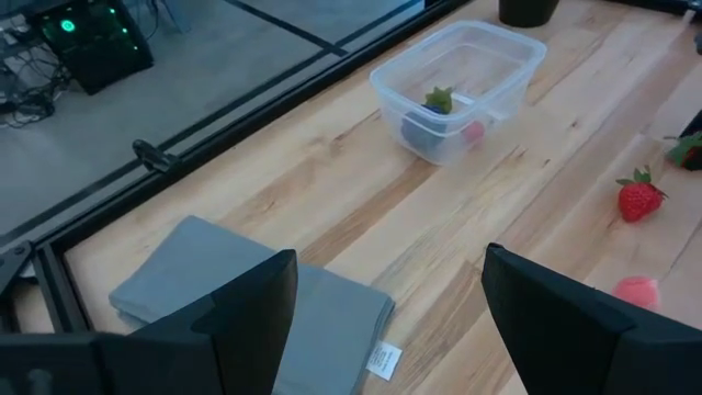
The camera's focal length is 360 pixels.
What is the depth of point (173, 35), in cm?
269.1
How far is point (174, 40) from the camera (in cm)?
265.3
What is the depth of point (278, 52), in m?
2.385
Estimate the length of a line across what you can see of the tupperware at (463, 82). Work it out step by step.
True size ≈ 18.4 cm
Opposite edges: (391, 129), (534, 38)
Size in the image = sqrt((534 - 391)^2 + (129 - 38)^2) = 169 px
